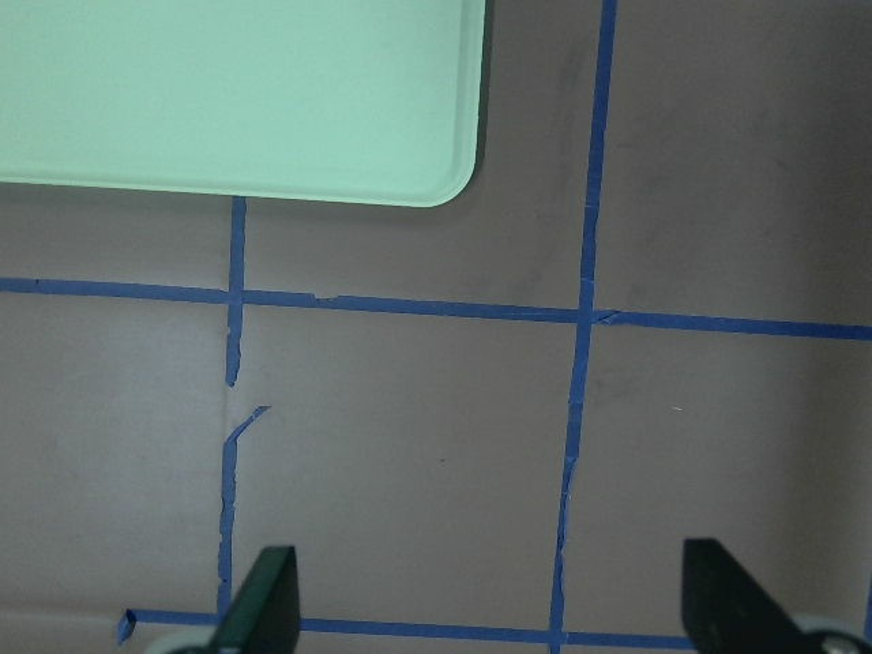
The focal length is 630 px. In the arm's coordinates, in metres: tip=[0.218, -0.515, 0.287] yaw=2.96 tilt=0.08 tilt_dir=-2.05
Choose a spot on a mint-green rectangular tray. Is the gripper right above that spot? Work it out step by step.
Mint-green rectangular tray: at (344, 101)
Going straight down, the gripper lands at: (450, 400)
Error right in the picture ~ -0.068 m
Error up in the picture ~ 0.203 m
Picture right, in the arm's axes = (cos(yaw), sin(yaw)) = (cos(2.96), sin(2.96)) = (-0.984, 0.181)
Picture up, in the arm's axes = (-sin(yaw), cos(yaw)) = (-0.181, -0.984)
Move = error right * picture right + error up * picture up = -0.068 * (-0.984, 0.181) + 0.203 * (-0.181, -0.984) = (0.030, -0.212) m
Goal = tip + move = (0.218, -0.515) + (0.030, -0.212) = (0.248, -0.727) m
Length of the move = sqrt(0.030**2 + (-0.212)**2) = 0.214 m
Lined up (within 0.02 m)? 0.214 >= 0.02, so no
